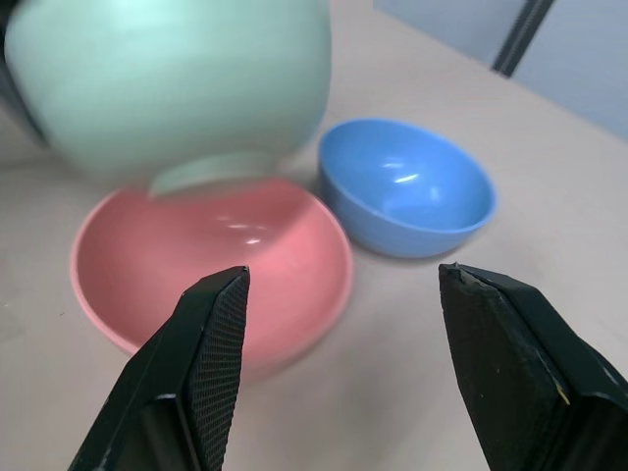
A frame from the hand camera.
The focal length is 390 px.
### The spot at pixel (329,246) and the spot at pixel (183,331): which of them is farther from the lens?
The spot at pixel (329,246)

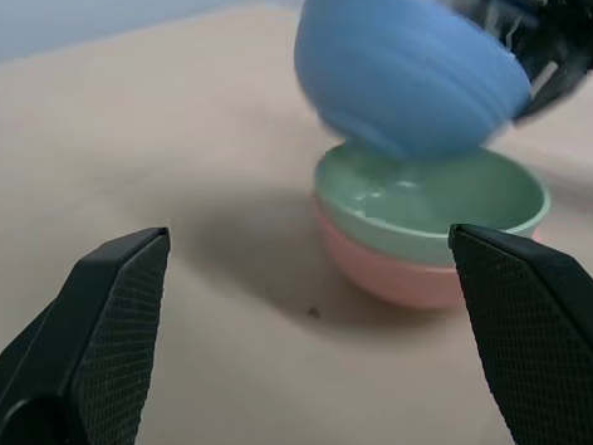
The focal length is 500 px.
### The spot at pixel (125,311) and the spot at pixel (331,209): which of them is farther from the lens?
The spot at pixel (331,209)

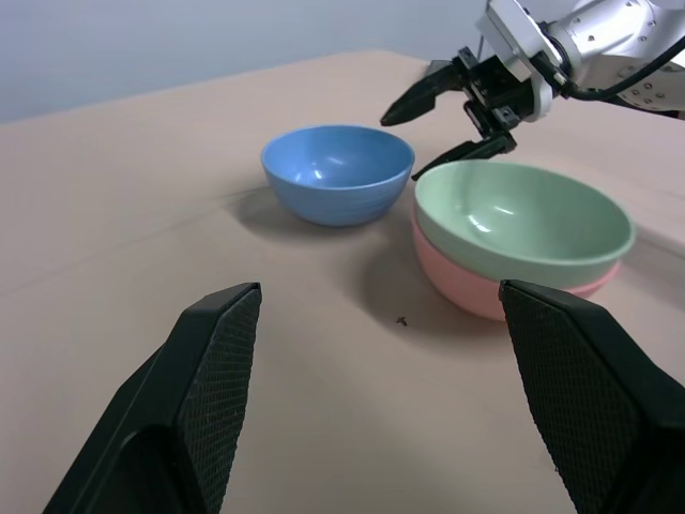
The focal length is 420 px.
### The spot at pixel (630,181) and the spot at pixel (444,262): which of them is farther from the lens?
The spot at pixel (630,181)

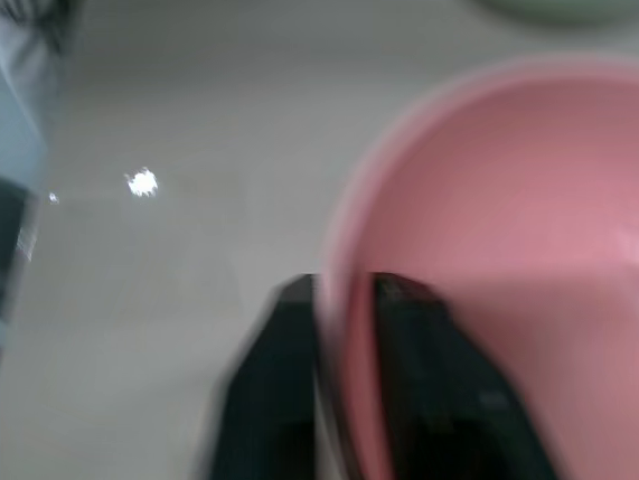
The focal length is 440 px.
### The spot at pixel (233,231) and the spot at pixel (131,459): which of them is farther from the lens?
The spot at pixel (233,231)

